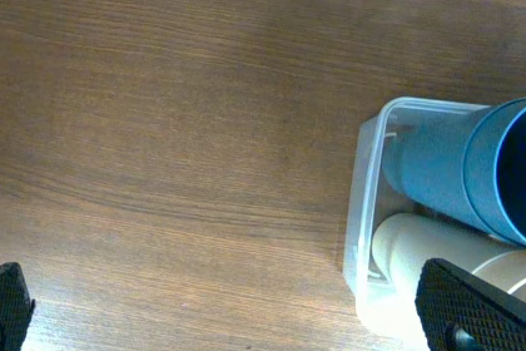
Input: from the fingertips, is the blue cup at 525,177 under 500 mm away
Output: yes
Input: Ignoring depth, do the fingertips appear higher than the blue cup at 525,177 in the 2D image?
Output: no
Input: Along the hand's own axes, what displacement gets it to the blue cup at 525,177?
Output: right: 204 mm, down: 73 mm, forward: 166 mm
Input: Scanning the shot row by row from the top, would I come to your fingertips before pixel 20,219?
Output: no
